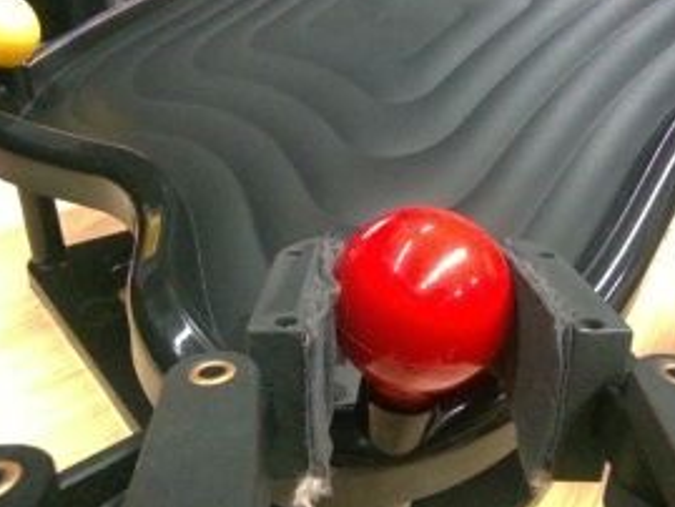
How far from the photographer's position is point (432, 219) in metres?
0.094

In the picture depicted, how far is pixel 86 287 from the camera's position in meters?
0.291

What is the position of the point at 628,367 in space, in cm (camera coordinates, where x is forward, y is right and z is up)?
(7.1, 3.9, -1.5)

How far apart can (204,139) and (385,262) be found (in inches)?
5.55

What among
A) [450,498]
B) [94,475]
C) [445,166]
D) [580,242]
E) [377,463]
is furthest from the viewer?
[450,498]

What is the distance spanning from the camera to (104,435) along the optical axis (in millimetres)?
232

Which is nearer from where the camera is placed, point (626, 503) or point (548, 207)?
point (626, 503)

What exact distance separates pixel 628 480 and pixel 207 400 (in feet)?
0.180

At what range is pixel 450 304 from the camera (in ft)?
0.280

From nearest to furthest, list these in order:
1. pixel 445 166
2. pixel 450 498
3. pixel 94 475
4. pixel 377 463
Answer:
pixel 94 475 < pixel 377 463 < pixel 445 166 < pixel 450 498

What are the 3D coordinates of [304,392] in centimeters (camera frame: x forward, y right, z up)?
(7.3, -0.4, -1.9)

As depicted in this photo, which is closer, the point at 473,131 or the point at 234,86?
the point at 473,131

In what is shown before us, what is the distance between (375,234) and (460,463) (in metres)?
0.057

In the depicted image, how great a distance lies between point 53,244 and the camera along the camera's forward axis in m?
0.295

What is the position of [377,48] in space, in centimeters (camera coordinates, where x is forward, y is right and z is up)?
(22.0, 1.6, 8.2)

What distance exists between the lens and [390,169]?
0.605 ft

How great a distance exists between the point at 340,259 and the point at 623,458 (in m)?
0.054

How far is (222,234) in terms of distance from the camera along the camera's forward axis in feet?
0.587

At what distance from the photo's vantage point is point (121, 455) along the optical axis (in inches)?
2.66

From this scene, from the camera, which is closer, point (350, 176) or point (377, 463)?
point (377, 463)

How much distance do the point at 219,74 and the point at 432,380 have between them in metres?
0.184

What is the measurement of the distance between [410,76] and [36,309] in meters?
0.230

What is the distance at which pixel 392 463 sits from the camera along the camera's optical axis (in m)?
0.102
